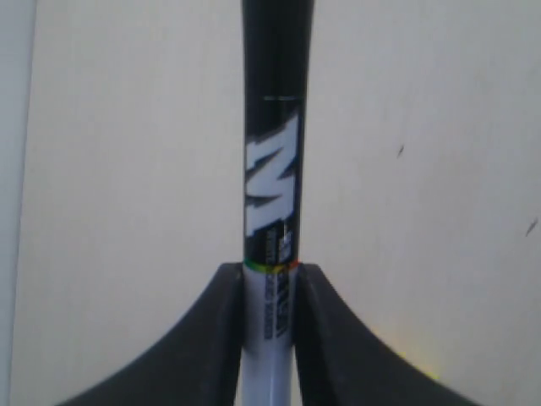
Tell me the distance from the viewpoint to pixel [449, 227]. It's 31.7cm away.
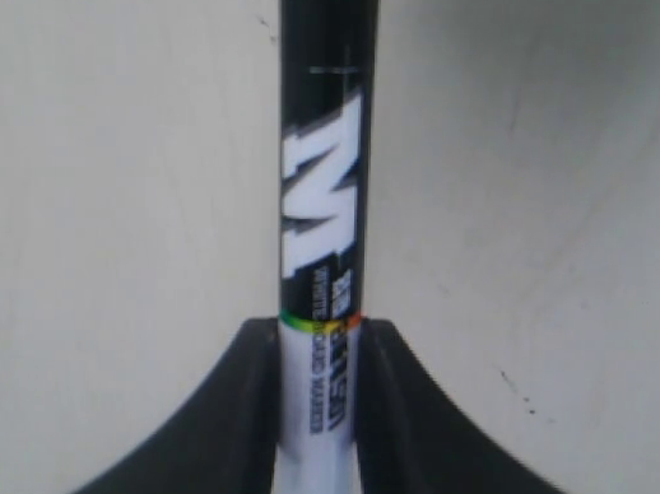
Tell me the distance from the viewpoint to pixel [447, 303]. It's 17.0cm away.
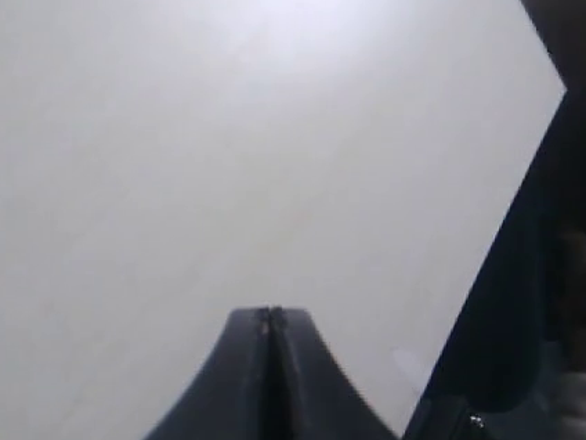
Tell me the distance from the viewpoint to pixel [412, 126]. It's 52.6cm away.
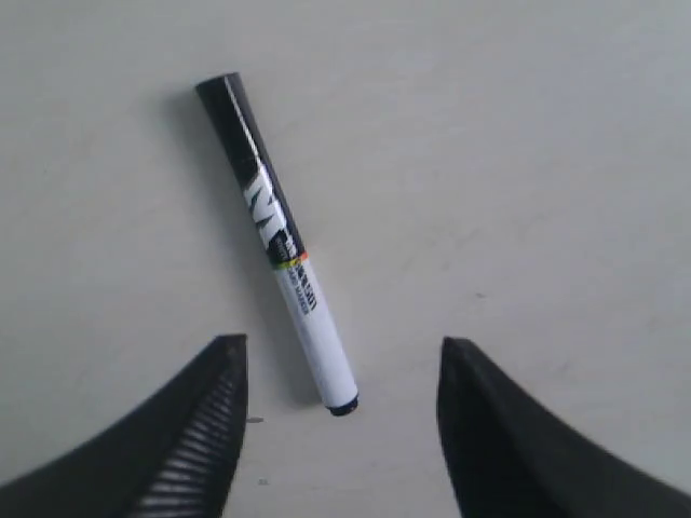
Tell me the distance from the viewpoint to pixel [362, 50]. It's 19.7cm away.
